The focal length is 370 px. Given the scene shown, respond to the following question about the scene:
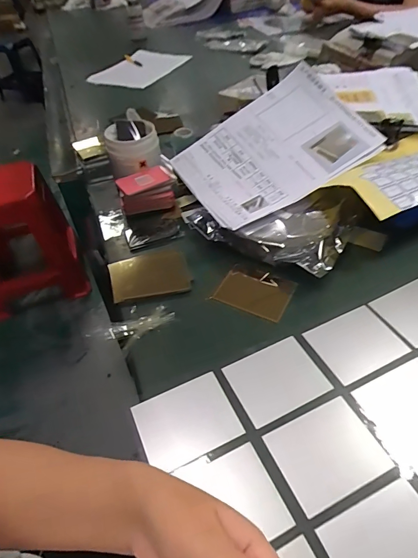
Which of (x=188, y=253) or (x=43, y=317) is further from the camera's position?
(x=43, y=317)

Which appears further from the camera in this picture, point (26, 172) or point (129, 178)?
point (26, 172)

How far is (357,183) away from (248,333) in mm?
278

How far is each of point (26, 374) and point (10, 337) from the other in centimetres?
19.3

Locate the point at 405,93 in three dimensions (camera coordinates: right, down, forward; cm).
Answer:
(40.3, -38.1, 75.5)

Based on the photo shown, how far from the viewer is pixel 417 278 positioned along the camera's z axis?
0.515 meters

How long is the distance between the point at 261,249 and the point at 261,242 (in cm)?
1.1

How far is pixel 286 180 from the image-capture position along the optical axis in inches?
22.98

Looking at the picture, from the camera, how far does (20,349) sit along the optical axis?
1.391 meters

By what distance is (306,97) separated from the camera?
62.2 cm

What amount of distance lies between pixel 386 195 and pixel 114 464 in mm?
471

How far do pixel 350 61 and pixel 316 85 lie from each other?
0.473 meters

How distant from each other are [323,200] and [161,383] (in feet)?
1.210

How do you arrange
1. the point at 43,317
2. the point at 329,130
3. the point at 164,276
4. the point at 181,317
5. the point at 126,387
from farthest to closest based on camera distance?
the point at 43,317 > the point at 126,387 > the point at 329,130 > the point at 164,276 > the point at 181,317

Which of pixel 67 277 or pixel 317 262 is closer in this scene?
pixel 317 262

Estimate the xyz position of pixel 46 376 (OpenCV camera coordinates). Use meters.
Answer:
(-0.585, 0.350, 1.323)

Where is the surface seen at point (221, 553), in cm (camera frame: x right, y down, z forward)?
(0.7, 15.4, 20.6)

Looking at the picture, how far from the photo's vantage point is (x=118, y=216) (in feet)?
2.147

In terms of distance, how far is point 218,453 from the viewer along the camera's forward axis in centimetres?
36.8

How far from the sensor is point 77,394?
1.301m

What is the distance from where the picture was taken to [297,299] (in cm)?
50.2

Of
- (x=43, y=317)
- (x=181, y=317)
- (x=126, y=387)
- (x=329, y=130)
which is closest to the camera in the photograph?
(x=181, y=317)

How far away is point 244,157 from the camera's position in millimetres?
618
